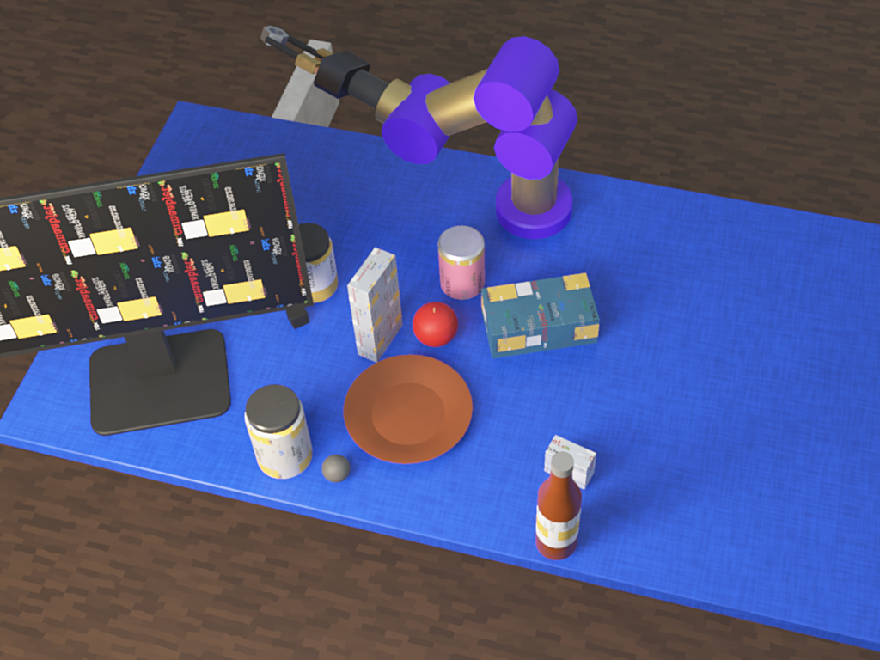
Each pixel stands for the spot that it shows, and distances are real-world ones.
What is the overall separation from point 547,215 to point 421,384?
0.385 metres

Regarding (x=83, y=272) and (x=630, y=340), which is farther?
(x=630, y=340)

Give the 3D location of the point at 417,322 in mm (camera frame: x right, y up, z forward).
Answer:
(-36, 12, 2044)

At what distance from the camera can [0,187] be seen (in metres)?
3.544

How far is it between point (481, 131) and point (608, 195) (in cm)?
139.4

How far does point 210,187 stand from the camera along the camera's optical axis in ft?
5.651

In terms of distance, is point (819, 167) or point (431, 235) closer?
point (431, 235)

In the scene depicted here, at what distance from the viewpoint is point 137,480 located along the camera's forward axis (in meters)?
2.983

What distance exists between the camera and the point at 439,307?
6.712ft

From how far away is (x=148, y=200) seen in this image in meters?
1.721

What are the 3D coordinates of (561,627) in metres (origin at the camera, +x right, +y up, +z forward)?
(0.258, -0.632, 2.734)

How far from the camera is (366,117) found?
3.651 meters

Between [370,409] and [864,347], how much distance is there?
2.594 feet

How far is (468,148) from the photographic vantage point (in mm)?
3565

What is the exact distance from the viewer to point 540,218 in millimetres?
2186

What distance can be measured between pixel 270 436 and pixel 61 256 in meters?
0.383

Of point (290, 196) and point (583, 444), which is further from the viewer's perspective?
point (583, 444)
